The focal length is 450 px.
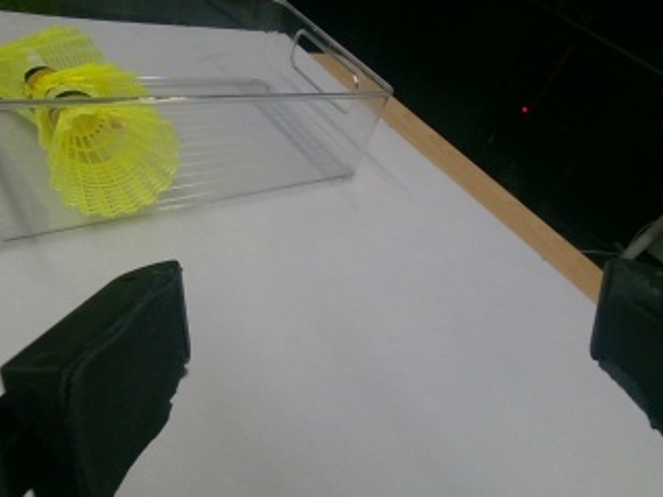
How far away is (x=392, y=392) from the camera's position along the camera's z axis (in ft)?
0.766

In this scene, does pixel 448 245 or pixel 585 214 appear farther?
pixel 585 214

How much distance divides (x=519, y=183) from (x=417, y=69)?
566 mm

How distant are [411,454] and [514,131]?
1.720 metres

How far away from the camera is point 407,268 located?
1.013ft

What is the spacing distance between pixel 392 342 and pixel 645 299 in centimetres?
18.9

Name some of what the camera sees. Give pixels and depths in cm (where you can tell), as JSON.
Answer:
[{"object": "shuttlecocks", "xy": [106, 145], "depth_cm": 22.2}, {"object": "bin", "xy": [336, 77]}]

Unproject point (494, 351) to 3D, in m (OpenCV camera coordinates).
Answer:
(0.102, 0.064, 0.278)

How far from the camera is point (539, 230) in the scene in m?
0.434

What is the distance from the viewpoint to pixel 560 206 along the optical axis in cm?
152.0

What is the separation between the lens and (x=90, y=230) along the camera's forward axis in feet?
0.810

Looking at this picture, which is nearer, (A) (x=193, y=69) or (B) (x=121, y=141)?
(B) (x=121, y=141)

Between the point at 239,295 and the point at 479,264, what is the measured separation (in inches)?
7.37

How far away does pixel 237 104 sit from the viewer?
245mm

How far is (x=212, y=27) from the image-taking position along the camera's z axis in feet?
1.550

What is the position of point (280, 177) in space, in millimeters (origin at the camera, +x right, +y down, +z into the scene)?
(-34, -49, 311)

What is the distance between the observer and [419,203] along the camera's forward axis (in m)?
0.373

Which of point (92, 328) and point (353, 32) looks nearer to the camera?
point (92, 328)
